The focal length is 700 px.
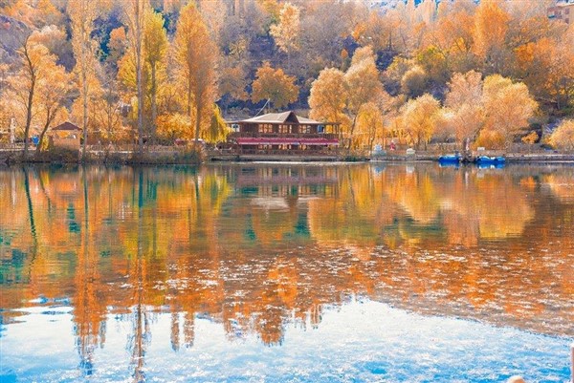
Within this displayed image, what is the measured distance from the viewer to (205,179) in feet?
156

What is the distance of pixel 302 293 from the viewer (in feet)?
42.4

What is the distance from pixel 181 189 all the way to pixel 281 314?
2755 cm

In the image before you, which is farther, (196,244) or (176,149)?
(176,149)

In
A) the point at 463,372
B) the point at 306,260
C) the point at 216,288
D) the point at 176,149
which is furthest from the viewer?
the point at 176,149

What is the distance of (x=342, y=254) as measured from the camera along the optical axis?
1725 centimetres

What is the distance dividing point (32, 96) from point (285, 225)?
44035 millimetres

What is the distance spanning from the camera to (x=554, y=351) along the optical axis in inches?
382

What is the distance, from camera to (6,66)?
2712 inches

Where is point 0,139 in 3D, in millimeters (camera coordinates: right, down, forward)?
(-29216, -5268, 71500)

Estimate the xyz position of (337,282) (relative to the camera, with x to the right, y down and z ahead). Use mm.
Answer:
(1000, 1810, 13961)

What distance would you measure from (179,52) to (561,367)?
62690 mm

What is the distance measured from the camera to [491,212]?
2683 centimetres

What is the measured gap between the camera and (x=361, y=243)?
19.2 metres

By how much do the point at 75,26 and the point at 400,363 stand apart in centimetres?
6090

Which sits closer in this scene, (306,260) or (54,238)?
(306,260)

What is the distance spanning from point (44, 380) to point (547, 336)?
700cm

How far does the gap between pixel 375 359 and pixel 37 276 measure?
8.15m

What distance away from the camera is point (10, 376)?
8.84 m

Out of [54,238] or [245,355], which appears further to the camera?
[54,238]

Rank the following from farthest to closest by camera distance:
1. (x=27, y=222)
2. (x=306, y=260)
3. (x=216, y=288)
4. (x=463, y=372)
(x=27, y=222)
(x=306, y=260)
(x=216, y=288)
(x=463, y=372)

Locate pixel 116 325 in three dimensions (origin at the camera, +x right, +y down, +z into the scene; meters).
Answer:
(-2.66, 2.08, 10.91)

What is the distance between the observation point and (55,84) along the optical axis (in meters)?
61.5
